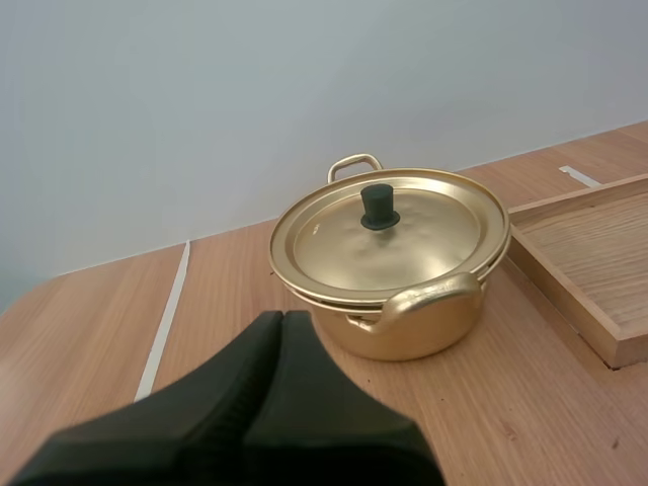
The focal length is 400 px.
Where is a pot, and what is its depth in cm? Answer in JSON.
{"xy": [390, 252], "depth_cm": 25.8}
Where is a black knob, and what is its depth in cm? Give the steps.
Location: (381, 217)
Opposite edges: (372, 186), (382, 228)
Size in the image = √((382 − 372)² + (228 − 186)²) = 43 px
Actual size ≈ 3.1 cm
Depth = focal length × actual size ÷ size in the image = 400 × 3.1 ÷ 43 = 28.8 cm
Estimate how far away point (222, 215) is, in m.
0.494
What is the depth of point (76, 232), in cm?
48.2
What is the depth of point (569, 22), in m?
0.426
